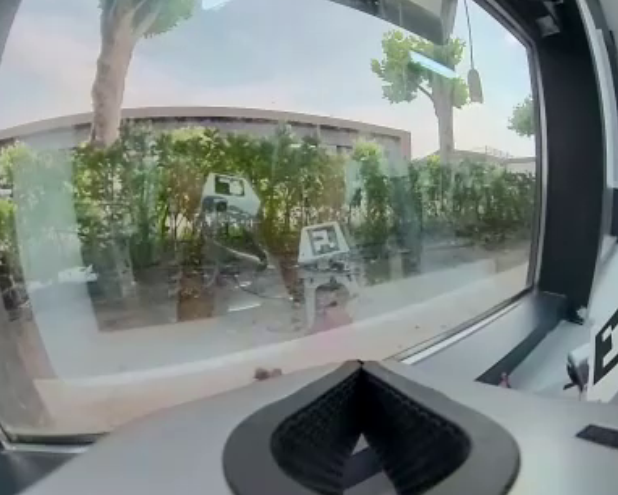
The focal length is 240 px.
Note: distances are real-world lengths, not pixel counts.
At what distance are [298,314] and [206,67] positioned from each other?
9.25 inches

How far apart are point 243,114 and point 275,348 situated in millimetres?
213

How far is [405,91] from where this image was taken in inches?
9.51

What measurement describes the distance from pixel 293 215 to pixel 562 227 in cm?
52.2

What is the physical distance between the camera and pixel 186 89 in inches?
6.90

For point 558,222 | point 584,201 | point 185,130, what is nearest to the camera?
point 185,130

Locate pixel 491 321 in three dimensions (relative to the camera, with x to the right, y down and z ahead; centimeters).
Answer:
(28.3, 12.1, 31.2)

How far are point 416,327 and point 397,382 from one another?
9.65 inches

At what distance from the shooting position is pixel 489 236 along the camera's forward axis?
0.330m

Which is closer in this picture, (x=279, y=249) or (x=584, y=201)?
(x=279, y=249)

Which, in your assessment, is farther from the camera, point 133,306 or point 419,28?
point 419,28

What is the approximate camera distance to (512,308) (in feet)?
1.101

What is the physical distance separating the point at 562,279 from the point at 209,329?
0.607 meters

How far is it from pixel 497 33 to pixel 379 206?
0.458 meters

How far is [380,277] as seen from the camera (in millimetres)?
262

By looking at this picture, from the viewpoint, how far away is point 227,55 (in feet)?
0.587

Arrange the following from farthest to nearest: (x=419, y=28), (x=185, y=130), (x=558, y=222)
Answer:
(x=558, y=222) > (x=419, y=28) > (x=185, y=130)

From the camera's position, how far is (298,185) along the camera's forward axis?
217 millimetres

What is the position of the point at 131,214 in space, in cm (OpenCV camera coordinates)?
(-14.0, -2.5, 17.8)

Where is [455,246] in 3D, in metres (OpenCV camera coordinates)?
(0.203, -0.001, 0.302)

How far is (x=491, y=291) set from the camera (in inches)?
13.91

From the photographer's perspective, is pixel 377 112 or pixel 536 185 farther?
pixel 536 185

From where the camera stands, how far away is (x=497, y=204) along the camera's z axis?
1.079 feet
